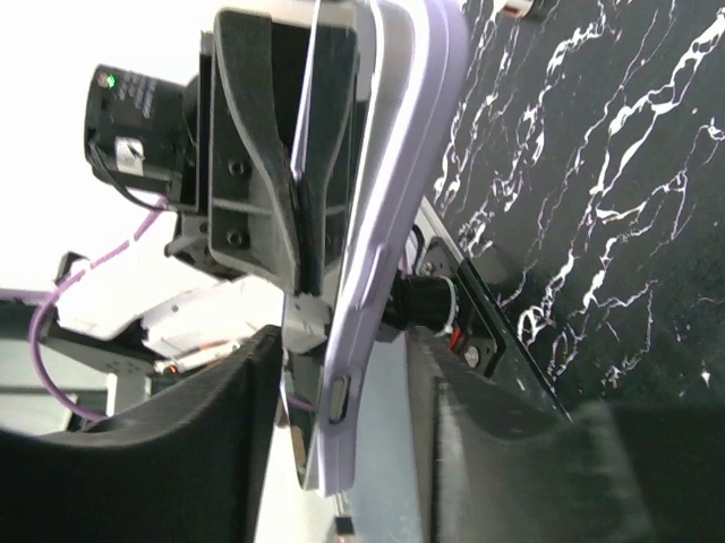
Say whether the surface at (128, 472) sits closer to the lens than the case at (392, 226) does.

yes

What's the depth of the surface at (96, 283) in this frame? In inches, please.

16.8in

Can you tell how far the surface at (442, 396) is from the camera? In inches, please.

4.0in

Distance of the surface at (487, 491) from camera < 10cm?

yes

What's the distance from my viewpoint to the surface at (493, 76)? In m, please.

0.510m

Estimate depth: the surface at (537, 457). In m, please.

0.050m

